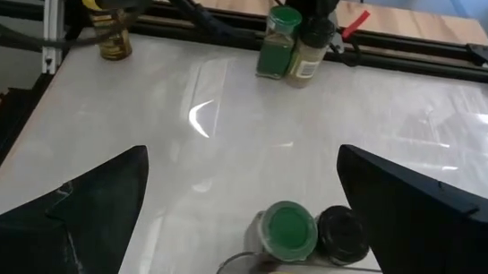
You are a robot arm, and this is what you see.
Taking the top-left corner as the origin, which would have the minimum y pixel coordinate, the black-lidded jar at (342, 247) or the yellow-lidded spice jar at (115, 47)? Answer in JSON.
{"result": "the yellow-lidded spice jar"}
Asked to hand over the right-hand one of the two as seen in the picture, which would you give, the yellow-lidded spice jar at (115, 47) or the green-lidded jar at (284, 18)? Answer in JSON.
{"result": "the green-lidded jar"}
Suppose the image were accidentally flipped horizontally. Would the green-lidded jar at (284, 18) then show up to the right or left of the yellow-lidded spice jar at (115, 47)? Answer in JSON.
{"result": "left"}
